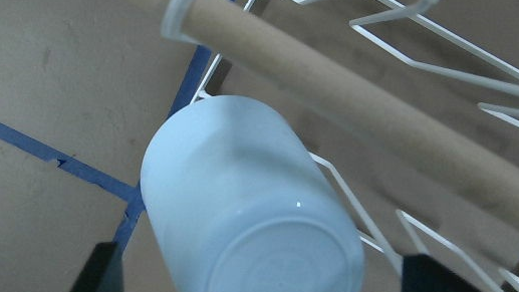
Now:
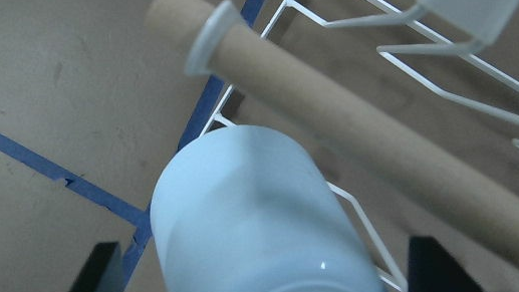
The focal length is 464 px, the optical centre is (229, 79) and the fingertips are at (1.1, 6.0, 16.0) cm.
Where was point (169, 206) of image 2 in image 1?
[157, 169]
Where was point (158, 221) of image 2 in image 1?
[147, 186]
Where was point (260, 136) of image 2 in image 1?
[238, 104]
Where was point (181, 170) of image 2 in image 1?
[167, 136]
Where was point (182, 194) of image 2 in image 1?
[168, 157]
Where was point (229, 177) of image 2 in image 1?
[210, 138]
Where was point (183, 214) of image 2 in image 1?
[169, 173]
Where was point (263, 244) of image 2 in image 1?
[241, 190]
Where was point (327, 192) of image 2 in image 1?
[301, 148]
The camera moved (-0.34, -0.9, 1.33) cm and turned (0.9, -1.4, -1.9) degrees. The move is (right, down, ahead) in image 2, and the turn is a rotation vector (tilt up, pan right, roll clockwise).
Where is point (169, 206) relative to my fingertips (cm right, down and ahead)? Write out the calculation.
In image 1: (157, 169)
Lens distortion: small
Corrected for the turn = (157, 169) rotated by (-0.9, 1.4, 1.9) degrees = (165, 174)
Parallax in y = 174 − 206 = -32 px
Pixels from centre = 174 − 79 = 95 px
Depth = (focal length × move down − pixels from centre × move ahead) ÷ parallax = (464 × (-0.9) − 95 × 1.33) ÷ (-32) = (-417.6 − 126.35) ÷ (-32) = -543.95 ÷ (-32) = 17.0 cm
Right of the camera = (x − centre x) × depth ÷ focal length = (169 − 229) × 17.0 ÷ 464 = -2.2 cm
Down from the camera = (y − centre y) × depth ÷ focal length = (206 − 79) × 17.0 ÷ 464 = 4.7 cm
From the fingertips = (right, down, depth) − fingertips = (-2.2, 4.7, 17.0) − (1.1, 6.0, 16.0) = (-3.3, -1.3, 1.0) cm
Would the fingertips close on that exact spot? maybe
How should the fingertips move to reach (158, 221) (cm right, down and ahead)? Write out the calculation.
In image 1: (147, 186)
Lens distortion: small
Corrected for the turn = (147, 186) rotated by (-0.9, 1.4, 1.9) degrees = (155, 191)
Parallax in y = 191 − 221 = -30 px
Pixels from centre = 191 − 79 = 112 px
Depth = (focal length × move down − pixels from centre × move ahead) ÷ parallax = (464 × (-0.9) − 112 × 1.33) ÷ (-30) = (-417.6 − 148.96) ÷ (-30) = -566.56 ÷ (-30) = 18.9 cm
Right of the camera = (x − centre x) × depth ÷ focal length = (158 − 229) × 18.9 ÷ 464 = -2.9 cm
Down from the camera = (y − centre y) × depth ÷ focal length = (221 − 79) × 18.9 ÷ 464 = 5.8 cm
From the fingertips = (right, down, depth) − fingertips = (-2.9, 5.8, 18.9) − (1.1, 6.0, 16.0) = (-4.0, -0.2, 2.9) cm
Would the fingertips close on that exact spot? no
